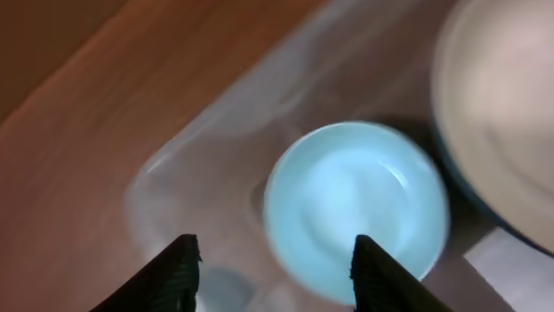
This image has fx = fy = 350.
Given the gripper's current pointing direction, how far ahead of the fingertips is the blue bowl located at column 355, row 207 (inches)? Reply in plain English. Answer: Moving straight along its axis, the tool tip reaches the level of the blue bowl located at column 355, row 207 after 5.7 in.
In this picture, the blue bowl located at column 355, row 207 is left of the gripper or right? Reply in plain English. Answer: Measured against the claw, the blue bowl located at column 355, row 207 lies right.
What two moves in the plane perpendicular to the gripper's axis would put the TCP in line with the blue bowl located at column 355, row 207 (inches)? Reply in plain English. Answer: The alignment correction needed for the blue bowl located at column 355, row 207 in the gripper's own frame is 2.4 in to the right and 4.0 in down.
